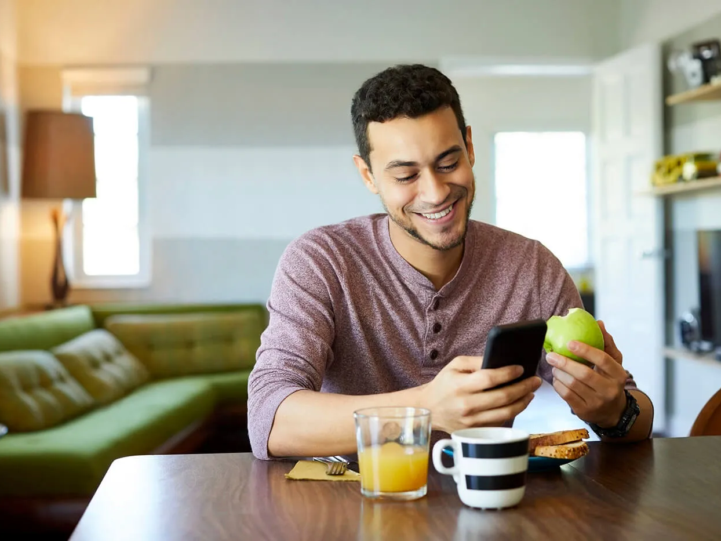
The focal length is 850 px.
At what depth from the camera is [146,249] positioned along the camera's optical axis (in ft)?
17.6

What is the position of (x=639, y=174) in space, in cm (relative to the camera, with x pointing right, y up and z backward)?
(165, 57, -506)

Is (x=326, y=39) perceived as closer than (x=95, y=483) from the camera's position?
No

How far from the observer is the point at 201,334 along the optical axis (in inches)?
190

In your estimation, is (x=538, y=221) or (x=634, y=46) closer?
(x=634, y=46)

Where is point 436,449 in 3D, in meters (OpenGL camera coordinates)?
(0.09, -0.21, -1.02)

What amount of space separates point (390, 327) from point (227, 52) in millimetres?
4097

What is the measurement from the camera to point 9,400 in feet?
10.2

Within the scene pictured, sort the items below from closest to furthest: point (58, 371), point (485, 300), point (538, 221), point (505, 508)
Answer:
point (505, 508)
point (485, 300)
point (58, 371)
point (538, 221)

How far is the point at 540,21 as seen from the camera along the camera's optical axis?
216 inches

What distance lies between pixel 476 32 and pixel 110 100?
2.36 meters

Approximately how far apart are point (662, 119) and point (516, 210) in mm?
3430

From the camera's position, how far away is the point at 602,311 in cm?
546

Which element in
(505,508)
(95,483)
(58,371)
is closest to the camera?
(505,508)

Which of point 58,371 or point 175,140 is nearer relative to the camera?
point 58,371

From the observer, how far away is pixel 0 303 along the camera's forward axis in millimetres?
4696

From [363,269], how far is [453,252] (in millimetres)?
184

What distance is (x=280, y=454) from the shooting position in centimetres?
134

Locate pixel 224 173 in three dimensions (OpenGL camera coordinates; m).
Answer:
(-0.86, 0.61, -5.36)

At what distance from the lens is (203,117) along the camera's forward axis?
534 centimetres

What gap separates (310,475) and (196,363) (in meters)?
3.69

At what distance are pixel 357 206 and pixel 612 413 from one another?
13.5ft

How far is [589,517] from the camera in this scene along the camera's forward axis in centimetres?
98
